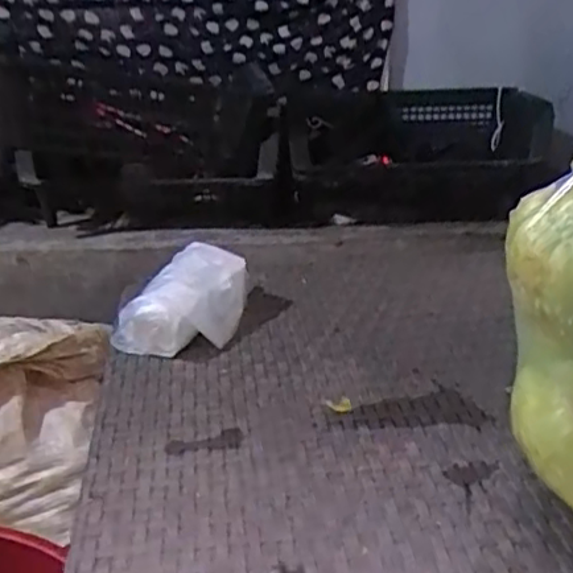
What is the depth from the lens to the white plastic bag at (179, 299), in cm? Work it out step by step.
Edges: (118, 312), (243, 312)
Real size parallel to the image plane: about 11.6 cm
Apparent size = 243 - 118 = 125 px
Focal length: about 750 px
Depth = focal length * real size / apparent size = 750 * 11.6 / 125 = 69.6 cm
